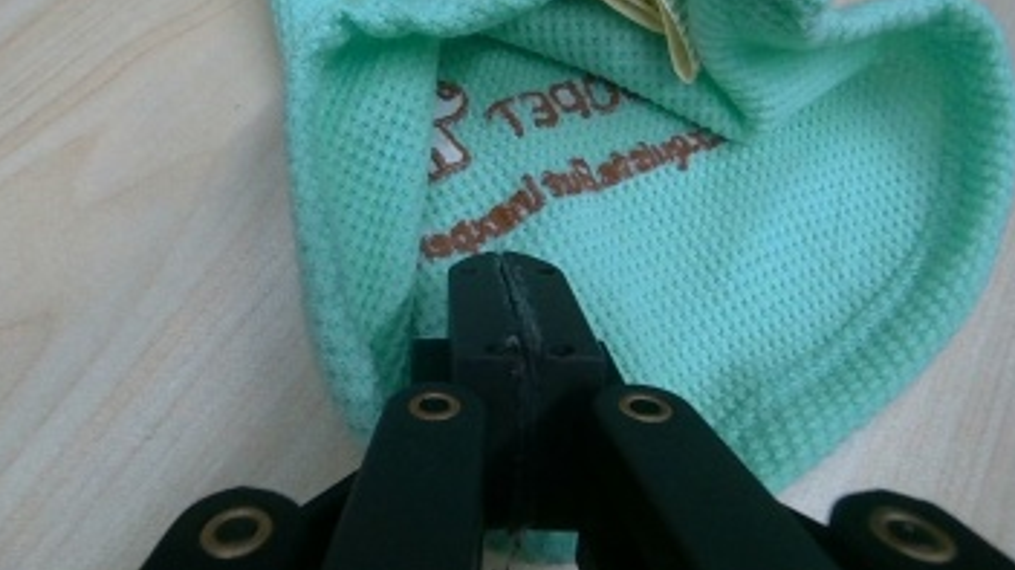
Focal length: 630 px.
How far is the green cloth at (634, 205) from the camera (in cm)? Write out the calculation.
Actual span ≈ 11.7 cm
Edges: (296, 205), (1010, 205)
Span in pixels = 1010 - 296 = 714 px
Depth = focal length · actual span / span in pixels = 630 · 11.7 / 714 = 10.3 cm
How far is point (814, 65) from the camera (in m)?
0.10
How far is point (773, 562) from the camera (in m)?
0.05
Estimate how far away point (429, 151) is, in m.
0.10
